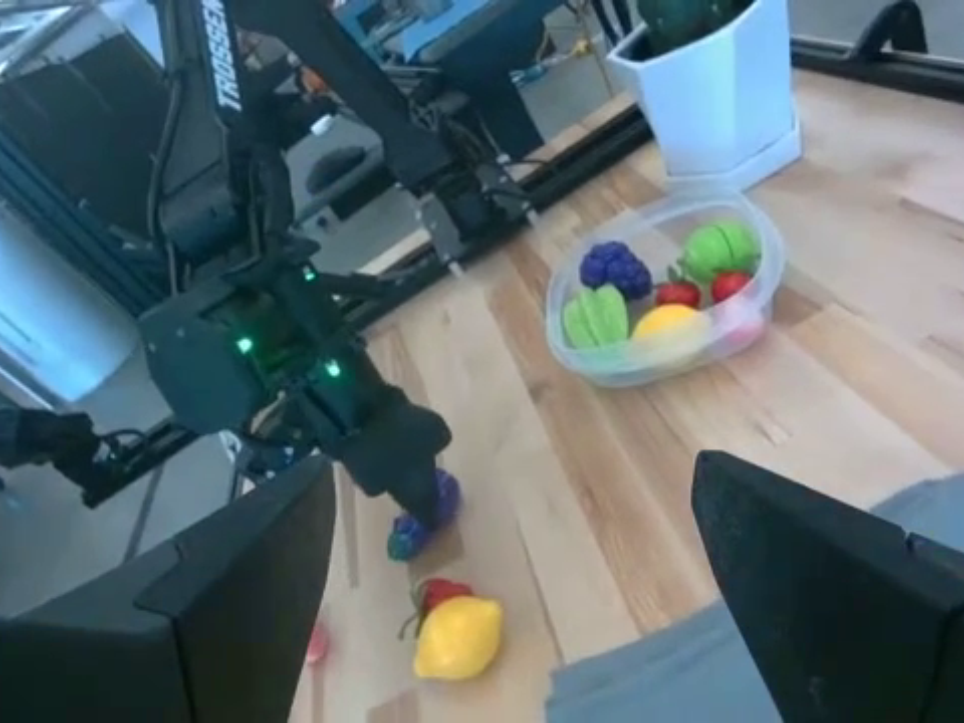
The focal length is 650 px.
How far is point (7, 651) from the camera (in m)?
0.040
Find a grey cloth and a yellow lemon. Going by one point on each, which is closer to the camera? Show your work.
Grey cloth: pixel (681, 675), depth ≈ 30.8 cm
Yellow lemon: pixel (458, 643), depth ≈ 36.0 cm
Comparison: 30.8 < 36.0
Closer to the camera: grey cloth
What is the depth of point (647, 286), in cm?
51.3
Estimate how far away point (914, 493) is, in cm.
30.4
